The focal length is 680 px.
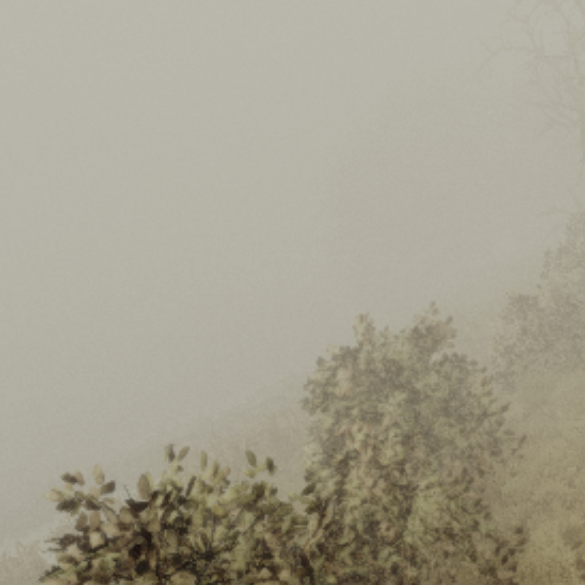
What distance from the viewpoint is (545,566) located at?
24.6 ft

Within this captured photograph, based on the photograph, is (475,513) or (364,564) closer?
(364,564)

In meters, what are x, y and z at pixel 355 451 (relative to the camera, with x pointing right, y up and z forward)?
(0.80, -2.05, 8.44)

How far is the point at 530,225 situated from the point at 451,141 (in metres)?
9.44

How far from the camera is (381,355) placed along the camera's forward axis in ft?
37.2

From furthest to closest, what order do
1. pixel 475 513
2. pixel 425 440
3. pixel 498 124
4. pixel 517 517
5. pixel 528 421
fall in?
pixel 498 124
pixel 528 421
pixel 425 440
pixel 517 517
pixel 475 513

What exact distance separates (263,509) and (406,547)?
3.14 metres

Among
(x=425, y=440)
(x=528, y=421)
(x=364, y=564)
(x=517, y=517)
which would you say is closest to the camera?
(x=364, y=564)

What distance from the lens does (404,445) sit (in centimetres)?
839

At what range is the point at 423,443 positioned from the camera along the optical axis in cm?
1018

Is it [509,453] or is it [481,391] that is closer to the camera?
[481,391]

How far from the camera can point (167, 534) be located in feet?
14.6

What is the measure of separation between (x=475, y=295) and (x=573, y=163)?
1415cm

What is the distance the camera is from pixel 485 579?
786 centimetres

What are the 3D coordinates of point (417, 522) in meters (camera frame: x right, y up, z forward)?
(1.36, -2.52, 7.18)

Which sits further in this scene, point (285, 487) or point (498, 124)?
point (498, 124)
